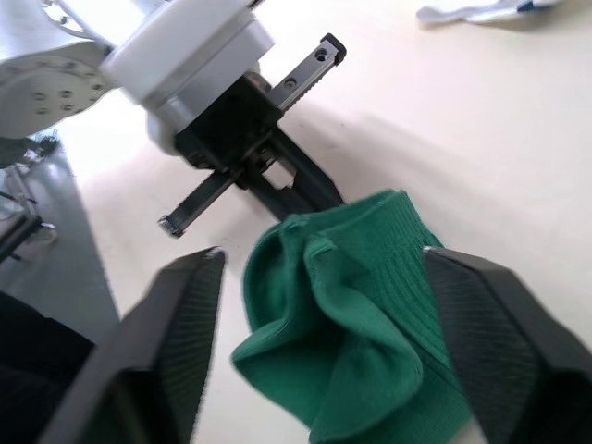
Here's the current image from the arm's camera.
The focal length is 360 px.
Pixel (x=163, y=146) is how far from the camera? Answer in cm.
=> 17.1 cm.
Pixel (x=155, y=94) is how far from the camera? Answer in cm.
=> 12.1 cm.
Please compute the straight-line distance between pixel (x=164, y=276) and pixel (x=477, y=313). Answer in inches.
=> 2.6 in.
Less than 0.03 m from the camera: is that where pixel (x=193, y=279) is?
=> No.
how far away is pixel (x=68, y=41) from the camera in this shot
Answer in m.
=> 0.174 m.
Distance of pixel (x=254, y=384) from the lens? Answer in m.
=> 0.143 m.
